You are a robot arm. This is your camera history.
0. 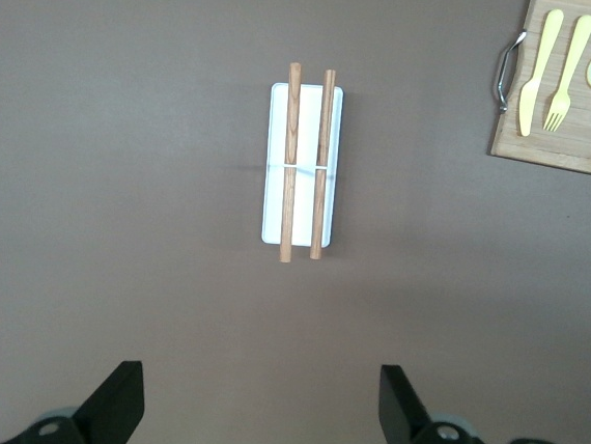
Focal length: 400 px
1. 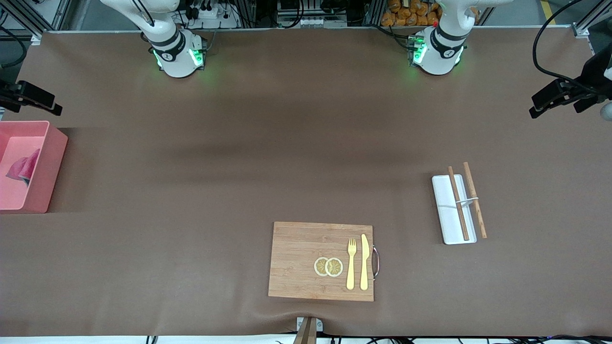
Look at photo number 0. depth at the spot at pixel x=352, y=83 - 61 cm
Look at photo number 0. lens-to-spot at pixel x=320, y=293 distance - 64 cm
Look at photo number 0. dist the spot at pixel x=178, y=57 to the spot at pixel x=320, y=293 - 42 cm
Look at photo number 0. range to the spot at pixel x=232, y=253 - 64 cm
